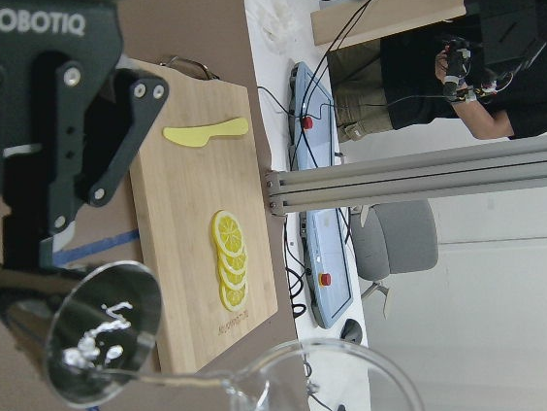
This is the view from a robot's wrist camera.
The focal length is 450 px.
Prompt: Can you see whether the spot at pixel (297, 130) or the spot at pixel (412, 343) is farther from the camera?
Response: spot at pixel (412, 343)

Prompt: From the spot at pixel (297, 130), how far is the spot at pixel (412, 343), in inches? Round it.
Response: 80

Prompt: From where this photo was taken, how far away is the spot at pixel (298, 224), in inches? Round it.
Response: 41

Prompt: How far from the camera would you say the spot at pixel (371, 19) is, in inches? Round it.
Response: 47

